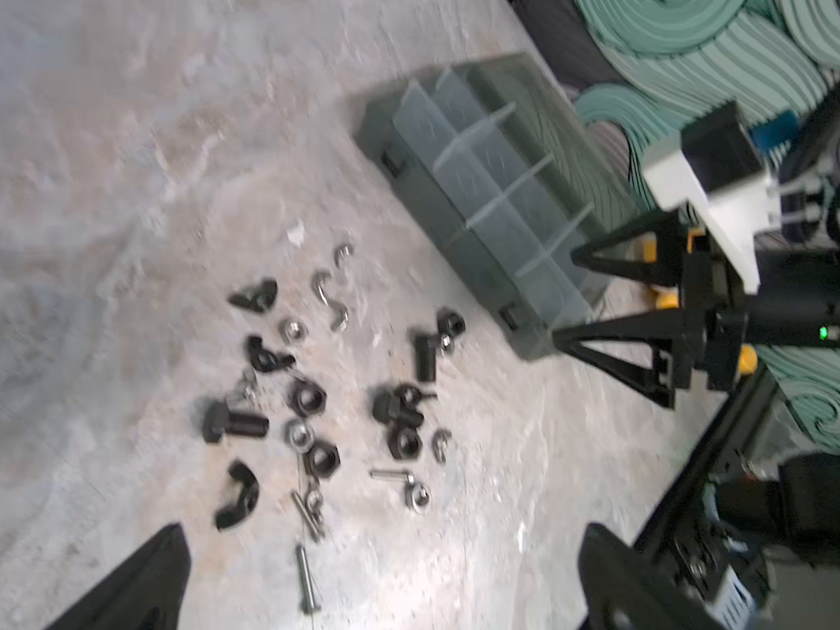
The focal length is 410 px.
If pixels are streamed from the bottom row upward, does the thin screw at (301, 553) arrive before the silver nut at (301, 435)?
Answer: yes
Once the picture is rotated 180 degrees, which would have the smaller top-origin y pixel value, the thin screw at (301, 553) or the silver nut at (301, 435)?
Answer: the thin screw
